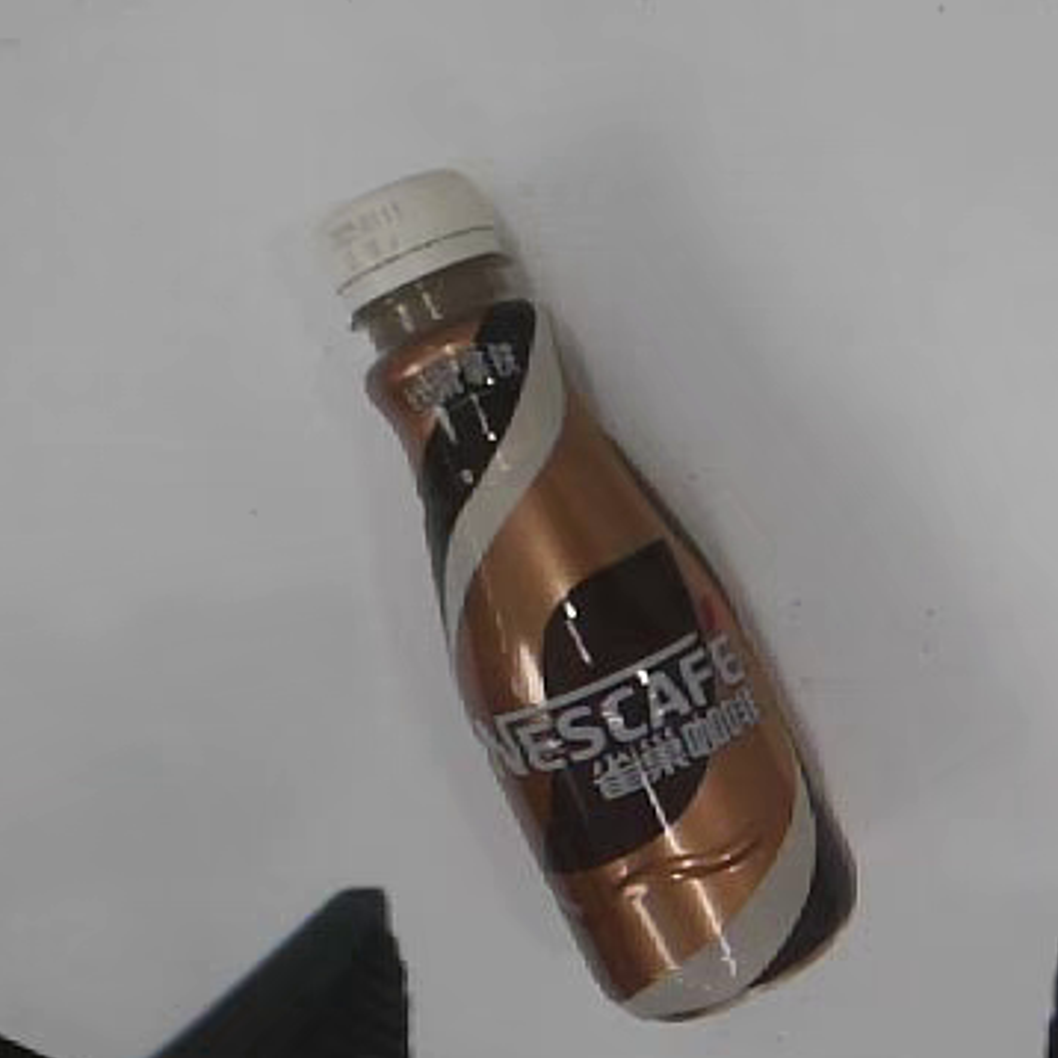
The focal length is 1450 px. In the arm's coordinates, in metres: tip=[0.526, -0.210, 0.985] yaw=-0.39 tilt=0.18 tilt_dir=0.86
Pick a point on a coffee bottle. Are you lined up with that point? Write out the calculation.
Coffee bottle: at (628, 713)
Spot straight below the gripper: (658, 554)
Error right in the picture ≈ -0.006 m
Error up in the picture ≈ -0.026 m
Picture right, in the arm's axes = (cos(yaw), sin(yaw)) = (cos(-0.39), sin(-0.39)) = (0.925, -0.380)
Picture up, in the arm's axes = (-sin(yaw), cos(yaw)) = (0.380, 0.925)
Move = error right × picture right + error up × picture up = -0.006 × (0.925, -0.380) + (-0.026) × (0.380, 0.925) = (-0.015, -0.022) m
Target = tip + move = (0.526, -0.210) + (-0.015, -0.022) = (0.511, -0.232) m
Distance to move = √((-0.015)² + (-0.022)²) = 0.027 m
Lined up (within 0.02 m)? 0.027 ≥ 0.02, so no
